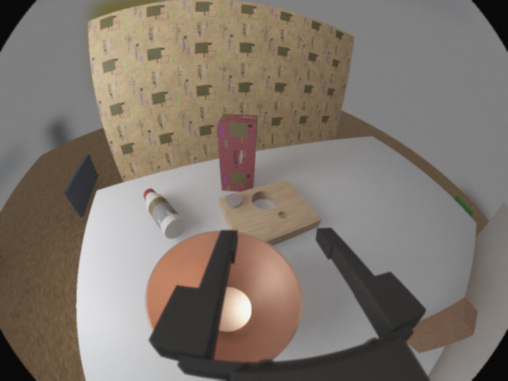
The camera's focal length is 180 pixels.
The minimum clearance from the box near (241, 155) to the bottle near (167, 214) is 4.6 in.
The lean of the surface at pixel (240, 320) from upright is 89 degrees.
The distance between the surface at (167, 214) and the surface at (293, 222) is 8.6 in.
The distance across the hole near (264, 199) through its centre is 2.1 in.
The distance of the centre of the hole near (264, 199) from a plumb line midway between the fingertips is 6.6 in.
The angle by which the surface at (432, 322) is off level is 90 degrees.
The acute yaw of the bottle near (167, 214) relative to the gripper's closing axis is 42 degrees.
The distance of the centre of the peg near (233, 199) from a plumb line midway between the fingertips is 6.5 in.
